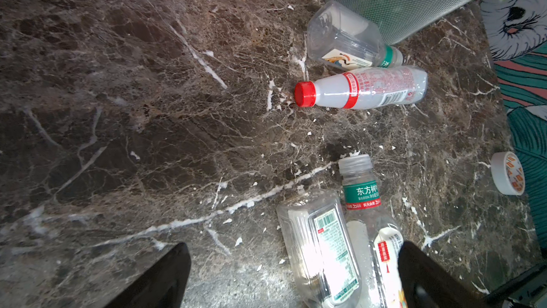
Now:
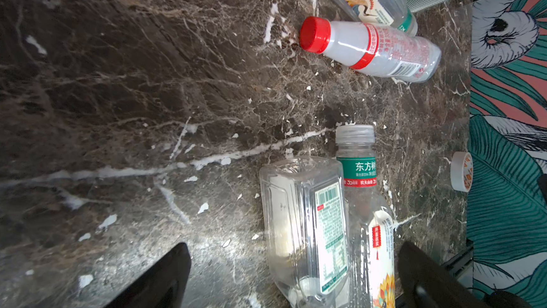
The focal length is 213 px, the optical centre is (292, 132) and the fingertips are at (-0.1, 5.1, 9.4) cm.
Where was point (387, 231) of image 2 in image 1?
[395, 245]
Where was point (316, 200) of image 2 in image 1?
[315, 225]
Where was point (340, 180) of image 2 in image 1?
[336, 206]
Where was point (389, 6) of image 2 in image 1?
[363, 54]
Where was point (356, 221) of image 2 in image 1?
[365, 240]
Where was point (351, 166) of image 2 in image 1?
[353, 192]
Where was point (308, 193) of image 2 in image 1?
[307, 221]
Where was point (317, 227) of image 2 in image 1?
[320, 247]
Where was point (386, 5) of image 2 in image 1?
[361, 54]
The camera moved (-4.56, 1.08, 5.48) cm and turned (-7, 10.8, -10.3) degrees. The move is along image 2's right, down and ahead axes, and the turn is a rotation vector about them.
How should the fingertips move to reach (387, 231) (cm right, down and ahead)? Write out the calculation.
Match in image 1: (395, 245)
Lens distortion: small
Without the rotation = (395, 245) rotated by (7, -10.8, 10.3) degrees = (328, 219)
Disparity in x = 328 - 387 = -59 px
Pixels from centre = 328 - 292 = 36 px
Depth = (focal length · move right - pixels from centre · move ahead) / disparity = (213 · (-4.56) - 36 · 5.48) / (-59) = (-971.28 - 197.28) / (-59) = -1168.56 / (-59) = 19.8 cm
Right of the camera ≈ 8.9 cm
Down from the camera ≈ 8.6 cm
Offset = (right, down, depth) - fingertips = (8.9, 8.6, 19.8) - (-0.1, 5.1, 9.4) = (9.0, 3.5, 10.4) cm
Between the fingers? no
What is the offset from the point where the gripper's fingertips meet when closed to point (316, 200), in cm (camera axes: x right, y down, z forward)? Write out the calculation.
Match in image 1: (315, 225)
Lens distortion: small
Without the rotation = (315, 225) rotated by (7, -10.8, 10.3) degrees = (261, 195)
Disparity in x = 261 - 316 = -55 px
Pixels from centre = 261 - 292 = -31 px
Depth = (focal length · move right - pixels from centre · move ahead) / disparity = (213 · (-4.56) - (-31) · 5.48) / (-55) = (-971.28 - (-169.88)) / (-55) = -801.4 / (-55) = 14.6 cm
Right of the camera ≈ 1.6 cm
Down from the camera ≈ 4.4 cm
Offset = (right, down, depth) - fingertips = (1.6, 4.4, 14.6) - (-0.1, 5.1, 9.4) = (1.7, -0.7, 5.2) cm
Between the fingers? no
